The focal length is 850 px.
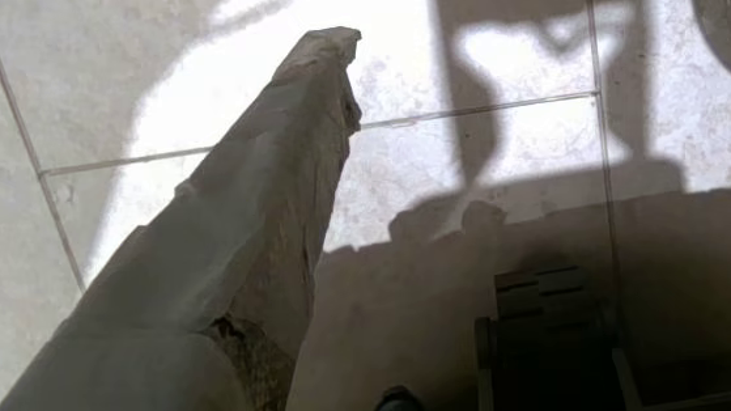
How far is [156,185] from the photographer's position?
0.547m

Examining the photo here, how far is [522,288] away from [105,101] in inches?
10.39

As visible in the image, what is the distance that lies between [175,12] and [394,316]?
0.235 meters

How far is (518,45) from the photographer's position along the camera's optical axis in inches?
19.77

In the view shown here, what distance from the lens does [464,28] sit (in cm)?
50.0

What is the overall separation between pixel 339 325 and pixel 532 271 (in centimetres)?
14.2

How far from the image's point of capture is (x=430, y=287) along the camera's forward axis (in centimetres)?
57.0

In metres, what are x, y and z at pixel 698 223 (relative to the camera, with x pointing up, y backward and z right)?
(-0.013, -0.552, 0.227)

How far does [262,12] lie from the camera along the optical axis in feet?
1.636

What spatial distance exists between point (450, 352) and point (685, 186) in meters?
0.197

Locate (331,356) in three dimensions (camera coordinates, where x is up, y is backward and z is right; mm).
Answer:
(-100, -593, -20)

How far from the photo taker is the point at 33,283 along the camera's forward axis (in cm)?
57.2

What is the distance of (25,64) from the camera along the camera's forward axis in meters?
0.515

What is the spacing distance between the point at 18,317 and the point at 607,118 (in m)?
0.387

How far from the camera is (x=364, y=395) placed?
23.87 inches

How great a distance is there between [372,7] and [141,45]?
13.1 centimetres

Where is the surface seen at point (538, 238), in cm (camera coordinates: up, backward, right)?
(-2.2, -55.5, 11.4)

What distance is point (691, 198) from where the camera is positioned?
0.544 m
